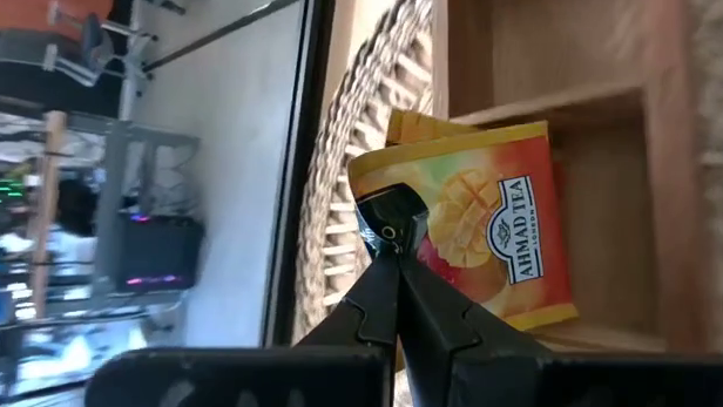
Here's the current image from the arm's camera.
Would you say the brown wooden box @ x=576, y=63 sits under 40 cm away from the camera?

Yes

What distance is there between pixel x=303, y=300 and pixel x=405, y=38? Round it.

Around 20 cm.

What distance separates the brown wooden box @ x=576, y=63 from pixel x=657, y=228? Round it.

I'd say 7 cm.

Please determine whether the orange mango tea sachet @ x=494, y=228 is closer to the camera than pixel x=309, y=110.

Yes

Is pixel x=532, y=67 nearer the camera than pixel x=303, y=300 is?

Yes

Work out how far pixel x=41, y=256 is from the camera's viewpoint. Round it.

Depth: 232 cm.

